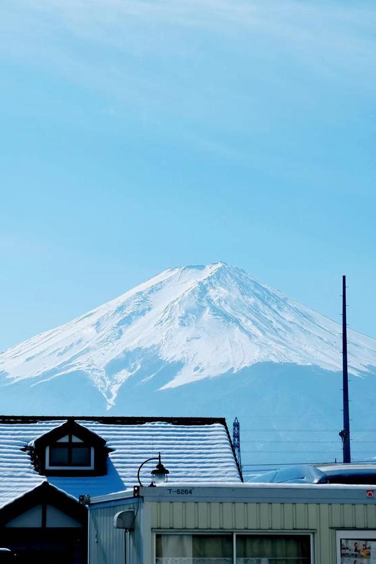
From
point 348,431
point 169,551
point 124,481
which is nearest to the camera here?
point 169,551

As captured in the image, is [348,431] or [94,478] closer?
[94,478]

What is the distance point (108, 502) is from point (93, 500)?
1472 mm

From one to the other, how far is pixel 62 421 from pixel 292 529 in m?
26.1

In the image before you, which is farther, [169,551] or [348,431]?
[348,431]

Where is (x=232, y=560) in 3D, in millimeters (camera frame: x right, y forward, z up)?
(639, 15634, -3971)

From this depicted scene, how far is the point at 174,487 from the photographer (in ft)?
50.7

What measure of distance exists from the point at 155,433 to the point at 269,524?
82.4 ft

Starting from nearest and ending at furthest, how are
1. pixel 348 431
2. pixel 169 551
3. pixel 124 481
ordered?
pixel 169 551
pixel 124 481
pixel 348 431

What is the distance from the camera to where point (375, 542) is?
16.2m

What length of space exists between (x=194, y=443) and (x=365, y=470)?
63.5 feet

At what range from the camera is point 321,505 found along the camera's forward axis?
630 inches

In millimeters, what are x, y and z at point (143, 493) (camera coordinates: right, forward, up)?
(-630, 15400, -2977)

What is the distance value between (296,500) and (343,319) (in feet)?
176

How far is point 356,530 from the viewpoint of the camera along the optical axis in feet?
52.9

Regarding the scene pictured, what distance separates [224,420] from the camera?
43.7 meters

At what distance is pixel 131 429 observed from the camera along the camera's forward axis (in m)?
40.9

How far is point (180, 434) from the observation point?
4085 cm

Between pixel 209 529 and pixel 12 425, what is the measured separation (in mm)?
25718

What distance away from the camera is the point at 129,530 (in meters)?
16.1

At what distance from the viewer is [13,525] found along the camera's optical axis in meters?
34.3

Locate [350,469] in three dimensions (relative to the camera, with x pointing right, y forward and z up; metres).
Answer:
(3.22, 21.80, -3.73)
